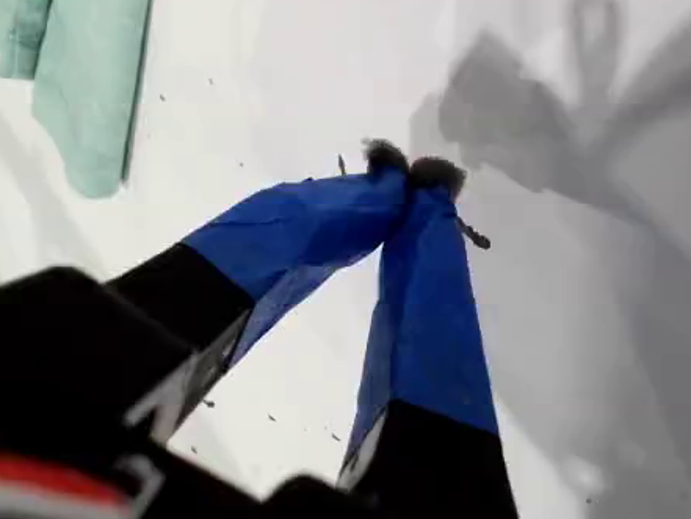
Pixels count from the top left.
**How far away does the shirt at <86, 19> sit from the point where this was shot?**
28.0 centimetres.

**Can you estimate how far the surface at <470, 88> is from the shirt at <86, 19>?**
17.7 centimetres.

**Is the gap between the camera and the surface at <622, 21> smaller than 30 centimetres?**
Yes.

